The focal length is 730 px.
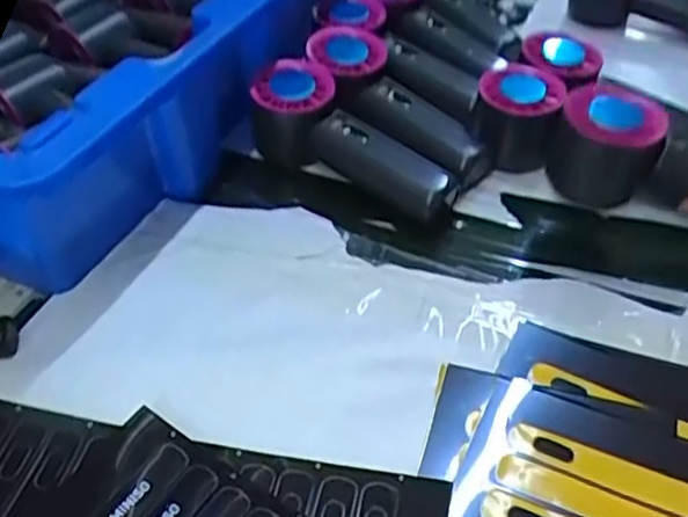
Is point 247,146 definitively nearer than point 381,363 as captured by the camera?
No

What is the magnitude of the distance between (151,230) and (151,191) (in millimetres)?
31

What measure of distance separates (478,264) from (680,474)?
0.522ft

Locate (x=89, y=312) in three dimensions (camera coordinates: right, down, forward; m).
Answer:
(-0.147, 0.031, 0.425)

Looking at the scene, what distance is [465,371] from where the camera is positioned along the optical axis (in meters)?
0.386

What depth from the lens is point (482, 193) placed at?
1.597ft

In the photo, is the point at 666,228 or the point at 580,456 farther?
the point at 666,228

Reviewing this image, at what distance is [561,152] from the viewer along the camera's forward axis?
0.457m

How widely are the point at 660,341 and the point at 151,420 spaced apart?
10.66 inches

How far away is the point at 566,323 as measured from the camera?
0.408 m

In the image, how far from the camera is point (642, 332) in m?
0.404

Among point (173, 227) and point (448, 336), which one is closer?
point (448, 336)

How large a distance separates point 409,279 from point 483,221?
0.256 ft

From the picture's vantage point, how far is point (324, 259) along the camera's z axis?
0.449 metres

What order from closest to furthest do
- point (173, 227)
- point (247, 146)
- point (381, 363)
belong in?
point (381, 363)
point (173, 227)
point (247, 146)

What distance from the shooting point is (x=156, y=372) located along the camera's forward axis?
41.2 centimetres

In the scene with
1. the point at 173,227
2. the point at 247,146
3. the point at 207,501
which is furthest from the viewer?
the point at 247,146

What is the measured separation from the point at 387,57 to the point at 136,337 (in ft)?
0.876

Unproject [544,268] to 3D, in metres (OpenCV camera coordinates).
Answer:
(0.120, 0.006, 0.438)

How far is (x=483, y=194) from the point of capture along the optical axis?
485mm

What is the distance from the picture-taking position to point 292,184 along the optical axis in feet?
1.671

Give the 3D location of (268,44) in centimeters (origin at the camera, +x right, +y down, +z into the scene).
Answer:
(-5.3, -14.9, 51.2)

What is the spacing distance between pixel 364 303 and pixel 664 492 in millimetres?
181
